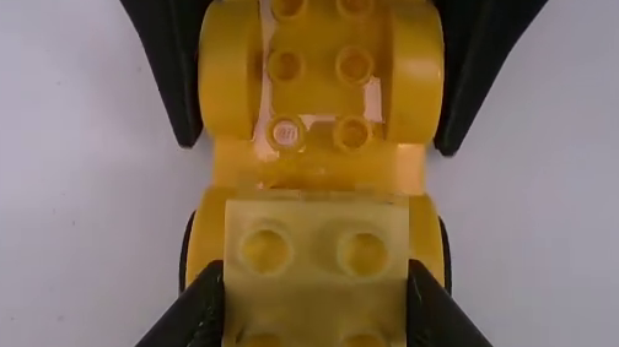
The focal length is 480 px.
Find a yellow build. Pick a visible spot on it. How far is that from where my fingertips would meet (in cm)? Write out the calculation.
Where the fingertips would meet: at (308, 288), depth ~ 9.5 cm
Yellow build: at (322, 68), depth ~ 11.0 cm
Forward = object depth - fingertip depth = 11.0 - 9.5 = 1.5 cm
Right of the fingertips ~ 0.3 cm
Down from the fingertips ~ -4.5 cm
Total distance = sqrt(forward**2 + right**2 + down**2) = sqrt(1.5**2 + 0.3**2 + (-4.5)**2) = 4.8 cm
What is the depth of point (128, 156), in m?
0.135
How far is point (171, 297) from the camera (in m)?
0.130
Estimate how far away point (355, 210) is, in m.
0.089
